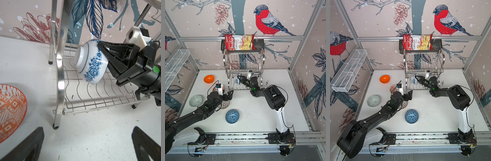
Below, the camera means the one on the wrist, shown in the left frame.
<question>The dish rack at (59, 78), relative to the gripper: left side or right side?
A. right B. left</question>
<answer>B</answer>
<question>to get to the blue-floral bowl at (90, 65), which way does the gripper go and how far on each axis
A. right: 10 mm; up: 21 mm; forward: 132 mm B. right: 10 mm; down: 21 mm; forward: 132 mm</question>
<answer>A</answer>
